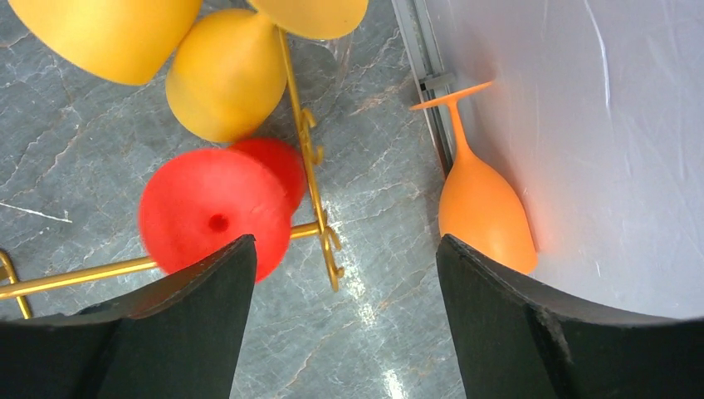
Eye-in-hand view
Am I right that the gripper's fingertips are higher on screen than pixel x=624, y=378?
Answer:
Yes.
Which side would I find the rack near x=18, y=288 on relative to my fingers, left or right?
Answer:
Pretty sure it's left.
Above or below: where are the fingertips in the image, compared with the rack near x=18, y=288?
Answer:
The fingertips appear above the rack near x=18, y=288 in the image.
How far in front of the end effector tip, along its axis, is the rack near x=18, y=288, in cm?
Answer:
Around 6.3 cm to go.
